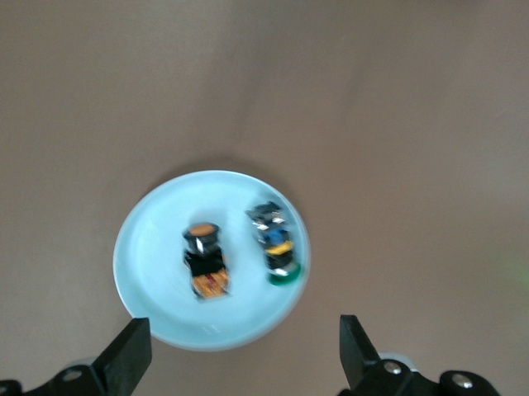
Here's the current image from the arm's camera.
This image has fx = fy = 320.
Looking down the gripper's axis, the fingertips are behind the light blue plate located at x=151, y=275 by 15.2 cm.
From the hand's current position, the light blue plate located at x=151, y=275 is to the left.
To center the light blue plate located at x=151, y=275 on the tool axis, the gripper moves 10.5 cm to the left and 2.6 cm down.
